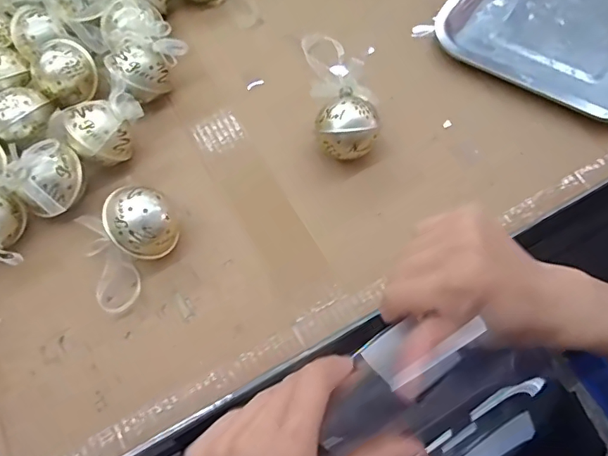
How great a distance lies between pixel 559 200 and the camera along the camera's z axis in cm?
40.7

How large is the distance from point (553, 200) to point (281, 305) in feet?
0.79

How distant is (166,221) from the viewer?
37.6cm

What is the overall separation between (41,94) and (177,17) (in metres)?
0.17

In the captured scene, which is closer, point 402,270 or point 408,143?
point 402,270

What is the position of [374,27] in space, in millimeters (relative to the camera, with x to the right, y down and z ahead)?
(72, -207, 505)

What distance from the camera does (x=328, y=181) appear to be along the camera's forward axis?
0.43 meters

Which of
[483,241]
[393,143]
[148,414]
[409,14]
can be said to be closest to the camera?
[483,241]

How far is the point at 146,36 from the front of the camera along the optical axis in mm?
442

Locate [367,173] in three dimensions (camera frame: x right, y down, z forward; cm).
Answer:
(5.6, -4.8, 42.8)

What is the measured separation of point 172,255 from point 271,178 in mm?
108

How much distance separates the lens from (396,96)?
0.46 m

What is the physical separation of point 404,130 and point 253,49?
0.588ft

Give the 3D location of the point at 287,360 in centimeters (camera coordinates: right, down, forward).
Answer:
(-1.2, 9.8, 36.1)

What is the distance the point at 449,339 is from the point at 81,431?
0.27 m

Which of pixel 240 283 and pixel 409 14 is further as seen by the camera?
pixel 409 14

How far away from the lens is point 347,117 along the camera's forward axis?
0.39 meters

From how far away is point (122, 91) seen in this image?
426mm

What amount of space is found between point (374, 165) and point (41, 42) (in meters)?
0.34

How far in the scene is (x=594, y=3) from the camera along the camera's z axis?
497 millimetres

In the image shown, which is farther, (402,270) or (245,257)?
(245,257)

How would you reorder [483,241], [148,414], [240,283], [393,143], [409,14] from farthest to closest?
[409,14] > [393,143] > [240,283] > [148,414] > [483,241]

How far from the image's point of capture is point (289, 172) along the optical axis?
434 millimetres
